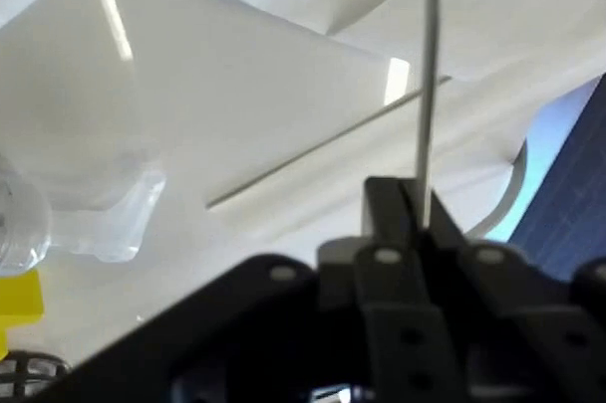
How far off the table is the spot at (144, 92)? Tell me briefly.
The spot at (144, 92) is 0.0 cm above the table.

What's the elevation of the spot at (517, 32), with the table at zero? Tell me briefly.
Measured up from the table, the spot at (517, 32) is at 2.2 cm.

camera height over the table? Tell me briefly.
The camera is 18.8 cm above the table.

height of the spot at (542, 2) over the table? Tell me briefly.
The spot at (542, 2) is 2.1 cm above the table.

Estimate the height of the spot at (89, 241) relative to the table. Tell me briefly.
The spot at (89, 241) is 2.9 cm above the table.

